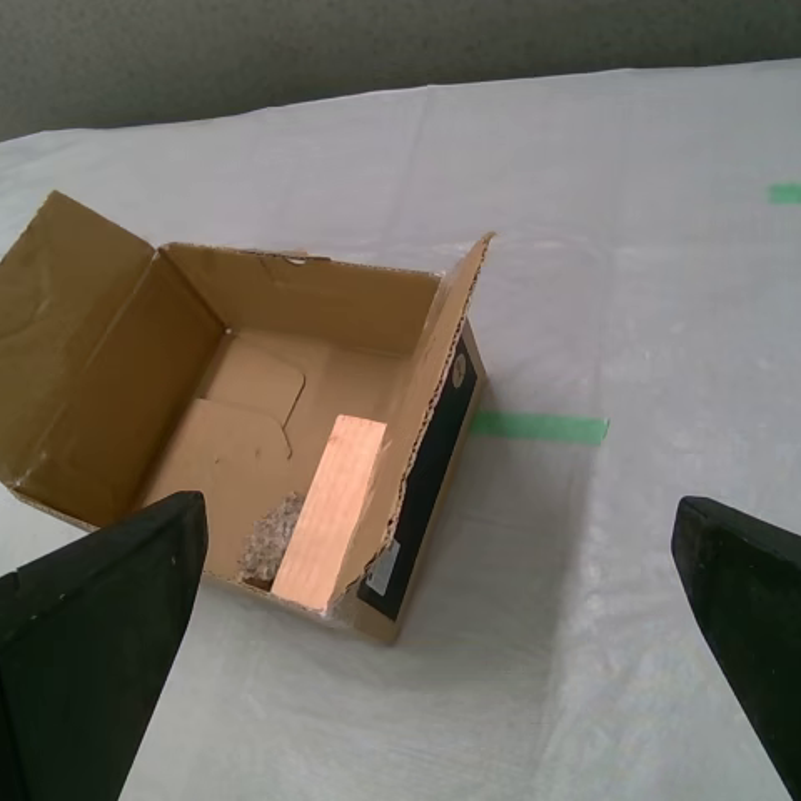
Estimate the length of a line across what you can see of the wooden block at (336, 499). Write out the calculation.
Actual size ≈ 11.9 cm
Opposite edges: (297, 602), (367, 420)
Size in pixels = √((367 − 297)² + (602 − 420)²) = 195 px
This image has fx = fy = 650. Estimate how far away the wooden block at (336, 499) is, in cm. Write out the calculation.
Distance = focal length × actual size ÷ size in pixels = 650 × 11.9 ÷ 195 = 39.7 cm
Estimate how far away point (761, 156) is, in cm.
49.5
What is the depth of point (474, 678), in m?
0.368
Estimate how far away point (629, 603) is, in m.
0.364
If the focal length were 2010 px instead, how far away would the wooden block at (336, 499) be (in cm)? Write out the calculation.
Distance = focal length × actual size ÷ size in pixels = 2010 × 11.9 ÷ 195 = 122.7 cm
